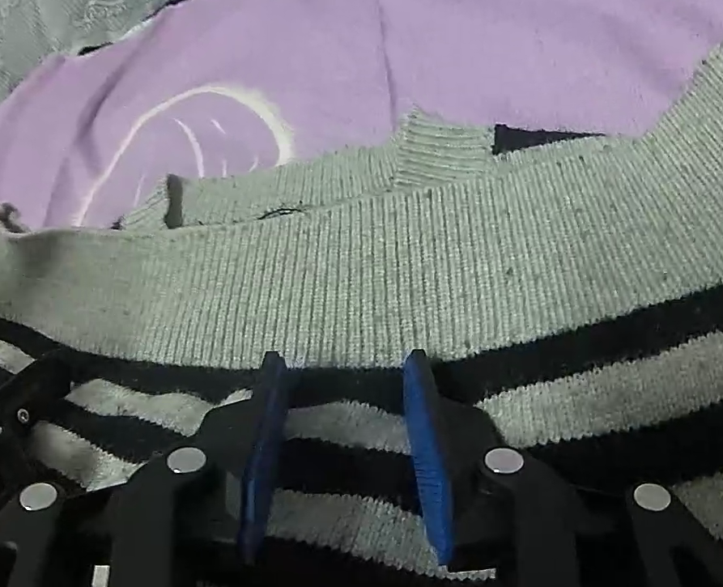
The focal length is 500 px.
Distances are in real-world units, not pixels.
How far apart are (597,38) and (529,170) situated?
0.066 m

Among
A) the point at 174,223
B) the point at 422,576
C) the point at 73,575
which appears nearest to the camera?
the point at 73,575

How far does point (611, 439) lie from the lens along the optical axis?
84 millimetres

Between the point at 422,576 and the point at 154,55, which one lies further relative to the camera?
the point at 154,55

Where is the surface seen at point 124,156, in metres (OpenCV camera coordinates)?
(-0.143, -0.080, 0.267)

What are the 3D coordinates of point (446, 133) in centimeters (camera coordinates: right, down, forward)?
(2.8, -5.2, 15.5)

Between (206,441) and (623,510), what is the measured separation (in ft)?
0.245

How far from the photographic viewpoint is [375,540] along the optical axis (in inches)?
3.75

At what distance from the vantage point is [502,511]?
2.85 inches

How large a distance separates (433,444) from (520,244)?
5.7 cm

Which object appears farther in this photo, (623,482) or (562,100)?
(562,100)

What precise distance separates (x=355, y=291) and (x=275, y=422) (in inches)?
1.82

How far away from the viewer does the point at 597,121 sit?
0.436ft

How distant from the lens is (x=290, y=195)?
0.178 m

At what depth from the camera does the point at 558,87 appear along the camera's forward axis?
0.144m

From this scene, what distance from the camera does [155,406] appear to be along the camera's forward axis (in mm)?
136

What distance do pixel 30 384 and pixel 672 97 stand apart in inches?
9.01

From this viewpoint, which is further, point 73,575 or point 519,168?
point 519,168

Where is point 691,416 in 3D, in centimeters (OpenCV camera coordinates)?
(6.3, 2.5, 7.8)

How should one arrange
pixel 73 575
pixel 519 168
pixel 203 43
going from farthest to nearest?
pixel 203 43 > pixel 519 168 > pixel 73 575

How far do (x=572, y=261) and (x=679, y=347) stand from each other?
3.4 centimetres

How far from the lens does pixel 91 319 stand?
0.579 ft

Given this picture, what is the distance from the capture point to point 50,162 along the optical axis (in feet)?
0.971
